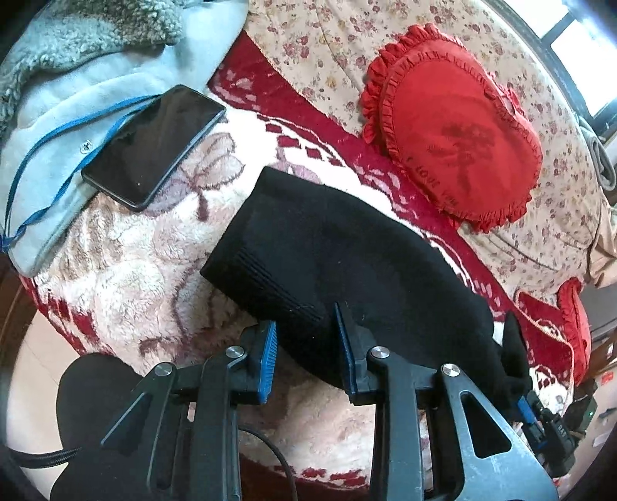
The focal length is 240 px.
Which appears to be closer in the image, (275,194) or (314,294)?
(314,294)

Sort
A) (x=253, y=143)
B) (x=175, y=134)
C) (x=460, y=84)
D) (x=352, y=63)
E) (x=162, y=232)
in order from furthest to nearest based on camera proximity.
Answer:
1. (x=352, y=63)
2. (x=460, y=84)
3. (x=253, y=143)
4. (x=175, y=134)
5. (x=162, y=232)

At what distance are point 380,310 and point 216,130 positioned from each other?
22.9 cm

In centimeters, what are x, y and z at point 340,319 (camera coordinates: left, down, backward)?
(-1.6, 3.1, -10.5)

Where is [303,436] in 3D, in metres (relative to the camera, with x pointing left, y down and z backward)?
(0.002, 0.138, -0.138)

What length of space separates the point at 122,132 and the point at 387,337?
28.0cm

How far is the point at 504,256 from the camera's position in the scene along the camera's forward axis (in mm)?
483

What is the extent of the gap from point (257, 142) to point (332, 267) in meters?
0.166

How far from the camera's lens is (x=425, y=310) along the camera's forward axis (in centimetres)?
16.2

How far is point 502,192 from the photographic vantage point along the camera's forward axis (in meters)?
0.336

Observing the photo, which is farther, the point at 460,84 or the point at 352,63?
the point at 352,63

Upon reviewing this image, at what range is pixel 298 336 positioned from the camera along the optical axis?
0.384ft

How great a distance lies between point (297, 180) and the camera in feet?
0.540

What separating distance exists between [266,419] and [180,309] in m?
0.096

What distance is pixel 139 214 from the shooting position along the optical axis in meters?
0.147

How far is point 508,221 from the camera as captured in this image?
17.38 inches

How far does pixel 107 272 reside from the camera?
0.125 m

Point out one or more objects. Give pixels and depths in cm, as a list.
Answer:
- black pants (347, 266): 15.5 cm
- plush blanket (127, 270): 13.1 cm
- phone (150, 147): 16.3 cm
